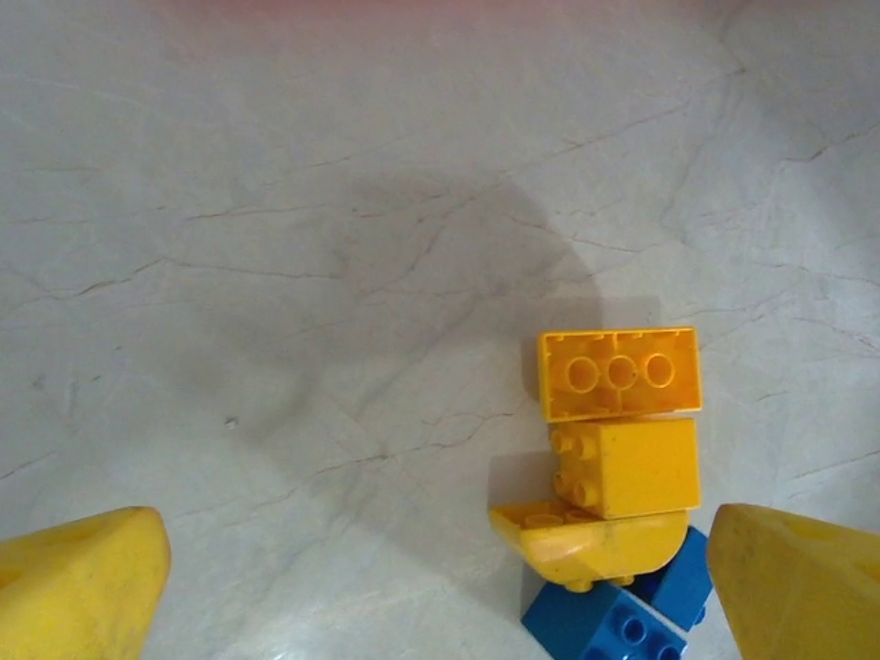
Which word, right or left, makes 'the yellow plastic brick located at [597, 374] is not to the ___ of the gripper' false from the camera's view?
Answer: right
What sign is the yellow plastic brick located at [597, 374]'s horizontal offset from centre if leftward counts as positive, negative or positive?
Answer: negative
